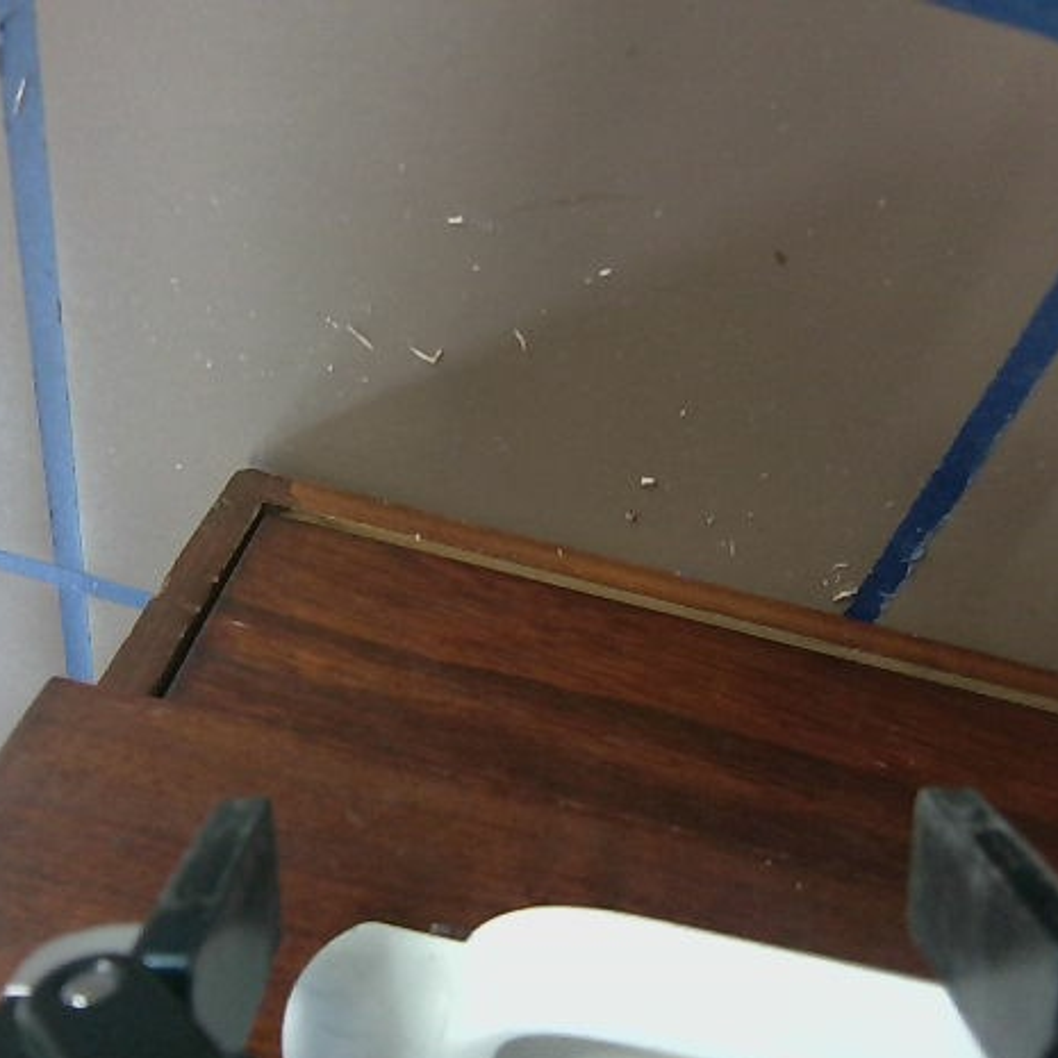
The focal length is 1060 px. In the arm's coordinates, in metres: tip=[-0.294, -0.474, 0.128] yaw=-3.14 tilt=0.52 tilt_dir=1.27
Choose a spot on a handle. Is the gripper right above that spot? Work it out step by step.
Handle: pixel (681, 1002)
Spot straight below the gripper: (663, 353)
Offset right in the picture ≈ 0.017 m
Offset up in the picture ≈ -0.048 m
Picture right, in the arm's axes = (cos(yaw), sin(yaw)) = (cos(-3.14), sin(-3.14)) = (-1.000, -0.002)
Picture up, in the arm's axes = (-sin(yaw), cos(yaw)) = (0.002, -1.000)
Move = offset right * picture right + offset up * picture up = 0.017 * (-1.000, -0.002) + (-0.048) * (0.002, -1.000) = (-0.017, 0.048) m
New position = tip + move = (-0.294, -0.474) + (-0.017, 0.048) = (-0.311, -0.426) m
Distance to move = sqrt((-0.017)^2 + 0.048^2) = 0.051 m
Lined up (within 0.02 m)? 0.051 >= 0.02, so no
